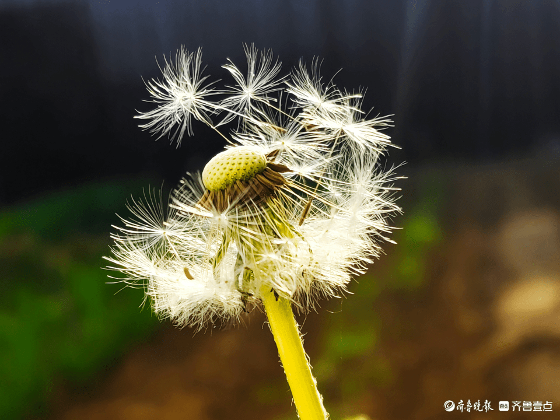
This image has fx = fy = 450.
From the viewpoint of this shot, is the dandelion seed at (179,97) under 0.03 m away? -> No
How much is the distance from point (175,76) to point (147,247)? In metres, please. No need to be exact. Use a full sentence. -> From point (175,76) to point (147,247) it is 0.02 m.
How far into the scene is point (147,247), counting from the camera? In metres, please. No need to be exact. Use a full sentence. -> From where the picture was taken, point (147,247) is about 0.06 m away.
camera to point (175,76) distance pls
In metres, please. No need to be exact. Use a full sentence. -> Measured from the camera, point (175,76) is 0.06 m away.
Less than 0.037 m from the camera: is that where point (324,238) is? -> No
